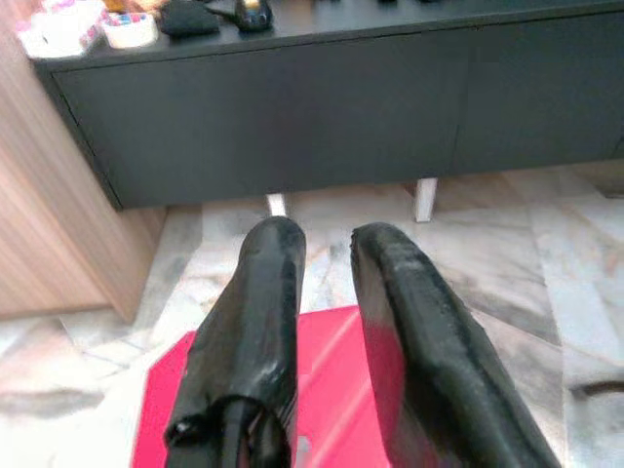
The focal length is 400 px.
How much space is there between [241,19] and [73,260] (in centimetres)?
57.7

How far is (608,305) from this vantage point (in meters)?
0.894

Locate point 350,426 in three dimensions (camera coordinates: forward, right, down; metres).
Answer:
(0.319, 0.033, 0.159)

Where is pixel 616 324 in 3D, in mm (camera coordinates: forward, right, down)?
(860, 675, 205)

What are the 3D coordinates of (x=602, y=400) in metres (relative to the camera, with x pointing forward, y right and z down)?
(0.755, 0.563, 0.326)

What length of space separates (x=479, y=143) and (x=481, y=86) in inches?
5.36

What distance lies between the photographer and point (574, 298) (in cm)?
91.2

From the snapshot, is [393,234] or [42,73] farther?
[42,73]

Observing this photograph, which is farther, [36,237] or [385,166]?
[385,166]

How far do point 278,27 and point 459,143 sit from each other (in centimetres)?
45.2

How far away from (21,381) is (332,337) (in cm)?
86.9

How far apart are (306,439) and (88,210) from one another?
0.724 m

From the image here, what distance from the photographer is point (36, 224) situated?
72.3 cm

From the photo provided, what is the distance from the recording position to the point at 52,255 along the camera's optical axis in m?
0.785

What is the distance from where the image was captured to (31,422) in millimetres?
821

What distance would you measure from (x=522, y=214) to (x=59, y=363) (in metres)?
1.257

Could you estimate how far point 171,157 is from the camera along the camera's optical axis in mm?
844

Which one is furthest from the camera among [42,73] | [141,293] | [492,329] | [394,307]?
[141,293]

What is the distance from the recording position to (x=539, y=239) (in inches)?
41.19

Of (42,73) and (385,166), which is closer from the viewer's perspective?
(42,73)

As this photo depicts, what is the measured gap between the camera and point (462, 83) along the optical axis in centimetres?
76.9

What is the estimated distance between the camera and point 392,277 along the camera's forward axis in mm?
69

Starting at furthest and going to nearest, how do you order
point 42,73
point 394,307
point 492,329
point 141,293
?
1. point 141,293
2. point 492,329
3. point 42,73
4. point 394,307
